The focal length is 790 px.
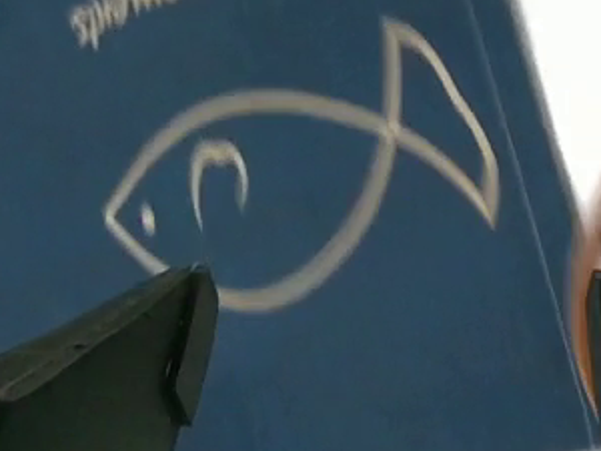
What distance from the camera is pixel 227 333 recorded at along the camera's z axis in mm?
439

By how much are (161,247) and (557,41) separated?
24.2 centimetres

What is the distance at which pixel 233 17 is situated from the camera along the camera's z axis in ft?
1.31

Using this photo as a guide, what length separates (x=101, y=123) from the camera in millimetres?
454

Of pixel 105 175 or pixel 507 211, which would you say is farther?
pixel 105 175

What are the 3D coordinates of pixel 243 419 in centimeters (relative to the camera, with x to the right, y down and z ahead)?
(-3.0, 10.6, 44.5)

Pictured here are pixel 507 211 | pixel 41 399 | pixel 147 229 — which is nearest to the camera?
pixel 41 399

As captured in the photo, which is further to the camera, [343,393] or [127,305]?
[343,393]

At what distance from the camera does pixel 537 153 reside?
335 mm

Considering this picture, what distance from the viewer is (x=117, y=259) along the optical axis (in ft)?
1.53

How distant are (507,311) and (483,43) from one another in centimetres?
12.3

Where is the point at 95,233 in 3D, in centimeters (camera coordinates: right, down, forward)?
(-11.5, 0.4, 47.2)

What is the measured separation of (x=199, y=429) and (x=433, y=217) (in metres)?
0.19

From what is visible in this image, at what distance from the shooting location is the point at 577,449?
35.2 cm

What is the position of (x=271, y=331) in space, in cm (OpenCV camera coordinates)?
(-1.4, 5.5, 42.4)

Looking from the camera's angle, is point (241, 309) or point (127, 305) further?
point (241, 309)

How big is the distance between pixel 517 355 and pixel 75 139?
27.3 cm

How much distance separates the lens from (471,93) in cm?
34.5

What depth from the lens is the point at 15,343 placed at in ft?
1.72

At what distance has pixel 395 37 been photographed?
358 millimetres

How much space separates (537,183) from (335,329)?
0.428 feet

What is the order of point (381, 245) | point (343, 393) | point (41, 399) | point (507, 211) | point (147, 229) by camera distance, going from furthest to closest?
point (147, 229) > point (343, 393) > point (381, 245) > point (507, 211) > point (41, 399)

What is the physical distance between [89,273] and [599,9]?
320 millimetres
